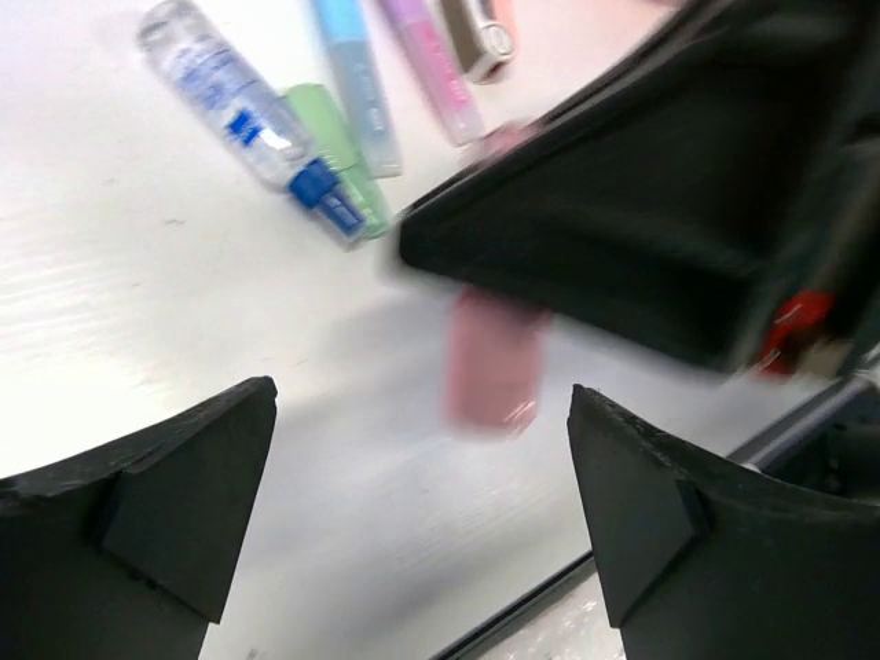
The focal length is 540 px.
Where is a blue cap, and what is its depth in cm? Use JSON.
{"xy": [312, 186], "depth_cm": 25.7}
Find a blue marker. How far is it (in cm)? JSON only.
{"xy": [344, 28], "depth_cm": 28.9}
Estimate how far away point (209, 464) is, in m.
0.11
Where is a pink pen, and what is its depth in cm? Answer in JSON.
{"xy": [426, 48], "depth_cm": 31.5}
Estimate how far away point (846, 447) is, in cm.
42.3
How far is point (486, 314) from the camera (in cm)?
13.9
